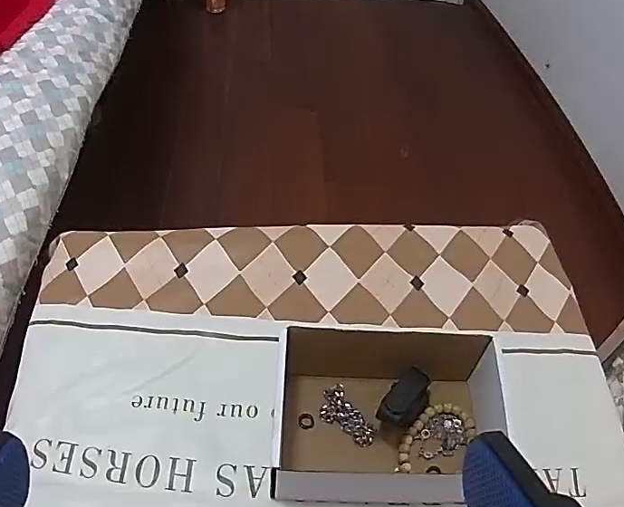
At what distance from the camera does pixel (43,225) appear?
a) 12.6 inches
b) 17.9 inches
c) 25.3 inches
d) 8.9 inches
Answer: c
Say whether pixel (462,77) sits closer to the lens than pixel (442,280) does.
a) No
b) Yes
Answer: a
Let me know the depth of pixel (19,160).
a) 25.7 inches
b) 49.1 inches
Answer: a
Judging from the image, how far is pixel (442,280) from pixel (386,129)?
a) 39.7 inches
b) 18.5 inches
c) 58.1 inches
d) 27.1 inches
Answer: a
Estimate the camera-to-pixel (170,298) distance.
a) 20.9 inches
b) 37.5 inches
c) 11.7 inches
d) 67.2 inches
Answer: a
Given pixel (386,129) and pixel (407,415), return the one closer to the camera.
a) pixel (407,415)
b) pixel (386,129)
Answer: a
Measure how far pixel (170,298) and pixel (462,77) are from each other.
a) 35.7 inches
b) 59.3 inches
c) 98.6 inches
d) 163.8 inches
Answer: b
